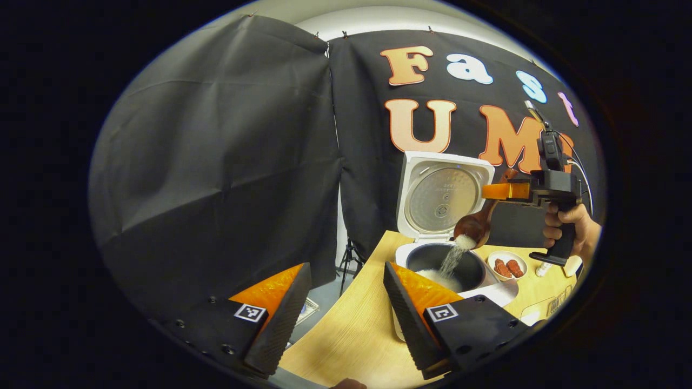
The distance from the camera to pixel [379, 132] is eighty-four centimetres.
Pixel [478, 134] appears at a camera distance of fifty-three centimetres.
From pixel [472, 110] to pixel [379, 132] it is fifty centimetres.
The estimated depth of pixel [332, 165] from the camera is ninety-three centimetres.
